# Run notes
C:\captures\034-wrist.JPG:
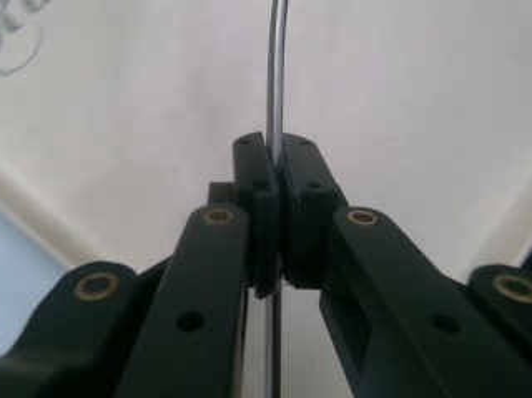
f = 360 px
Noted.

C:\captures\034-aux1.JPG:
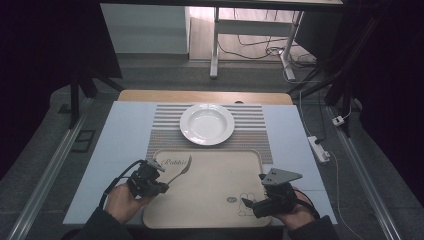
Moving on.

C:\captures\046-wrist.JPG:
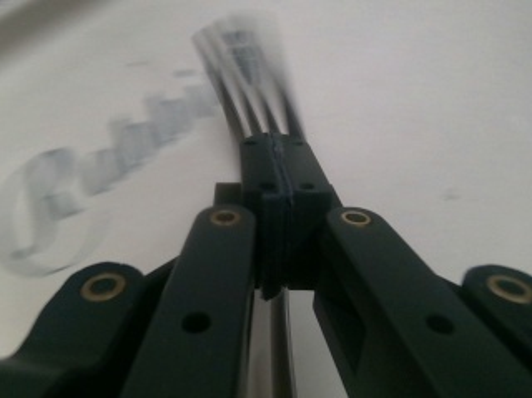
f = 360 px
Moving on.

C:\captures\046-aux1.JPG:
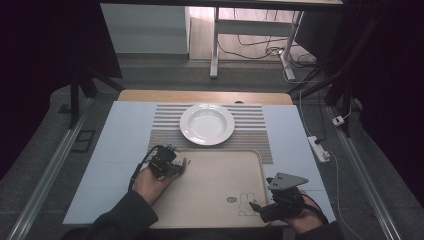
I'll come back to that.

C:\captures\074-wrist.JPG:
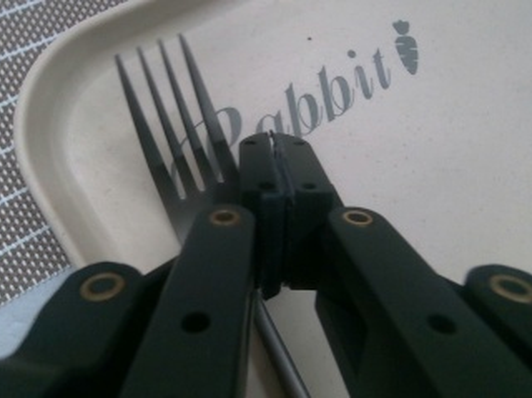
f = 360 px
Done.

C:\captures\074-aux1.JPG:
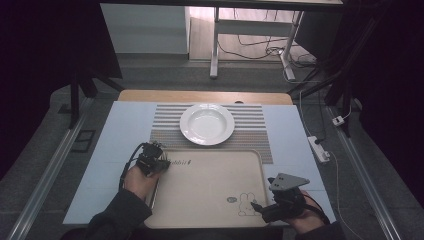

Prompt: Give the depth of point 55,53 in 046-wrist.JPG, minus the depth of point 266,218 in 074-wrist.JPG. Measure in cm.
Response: 2.6 centimetres

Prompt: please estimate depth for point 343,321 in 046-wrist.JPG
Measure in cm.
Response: 7.6 centimetres

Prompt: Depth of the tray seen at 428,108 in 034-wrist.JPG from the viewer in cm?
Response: 16.5 centimetres

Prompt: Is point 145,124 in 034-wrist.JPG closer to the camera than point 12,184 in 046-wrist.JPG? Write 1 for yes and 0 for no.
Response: 0

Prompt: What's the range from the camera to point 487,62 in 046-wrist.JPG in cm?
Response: 14.6 centimetres

